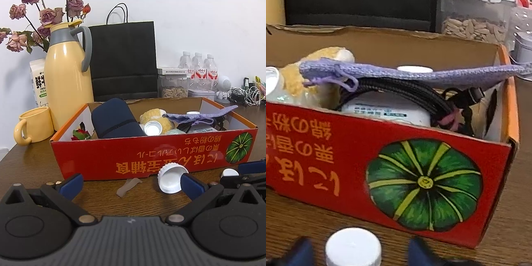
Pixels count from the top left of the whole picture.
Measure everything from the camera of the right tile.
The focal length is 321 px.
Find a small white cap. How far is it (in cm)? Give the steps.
Position in the image: (354, 258)
Opposite edges: (324, 254), (382, 254)
Size in pixels = 382 − 324 = 58 px
True size ≈ 2.9 cm
Distance = focal length × true size ÷ size in pixels = 321 × 2.9 ÷ 58 = 16.1 cm
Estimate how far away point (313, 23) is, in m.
0.509
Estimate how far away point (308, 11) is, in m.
0.501
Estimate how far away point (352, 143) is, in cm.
15.8
